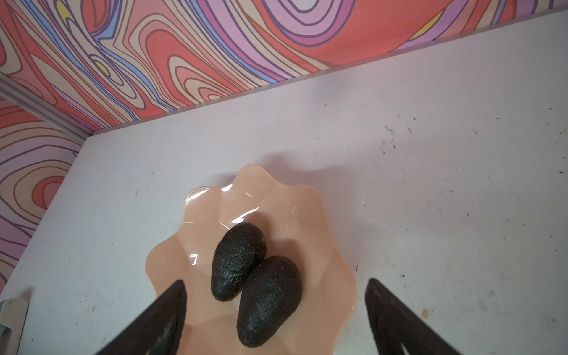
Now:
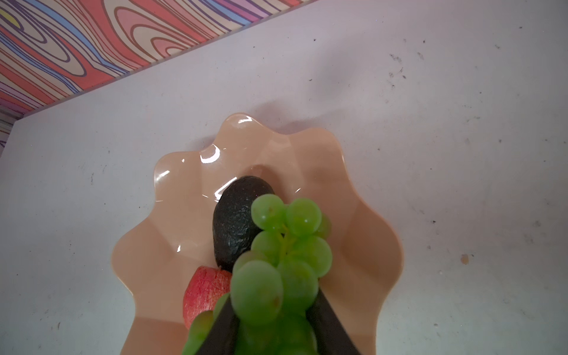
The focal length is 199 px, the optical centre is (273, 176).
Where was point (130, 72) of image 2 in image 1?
[178, 109]
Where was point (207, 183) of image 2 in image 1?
[223, 213]
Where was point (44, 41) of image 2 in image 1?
[122, 84]
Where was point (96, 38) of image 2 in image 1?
[159, 84]
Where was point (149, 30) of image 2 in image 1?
[198, 82]
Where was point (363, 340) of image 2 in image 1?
out of view
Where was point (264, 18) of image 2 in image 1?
[289, 79]
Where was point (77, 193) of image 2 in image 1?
[124, 202]
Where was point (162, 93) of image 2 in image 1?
[200, 131]
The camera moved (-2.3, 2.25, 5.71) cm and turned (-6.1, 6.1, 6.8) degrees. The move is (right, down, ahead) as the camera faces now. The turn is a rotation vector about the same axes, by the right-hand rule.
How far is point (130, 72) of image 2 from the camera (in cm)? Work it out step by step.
Same point in image 1: (178, 109)
Lens distortion: small, but non-square pixels can throw off triangulation
Depth ≈ 43.5 cm
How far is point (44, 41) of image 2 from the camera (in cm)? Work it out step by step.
Same point in image 1: (122, 84)
Lens distortion: small, but non-square pixels can throw off triangulation
Depth ≈ 37.6 cm
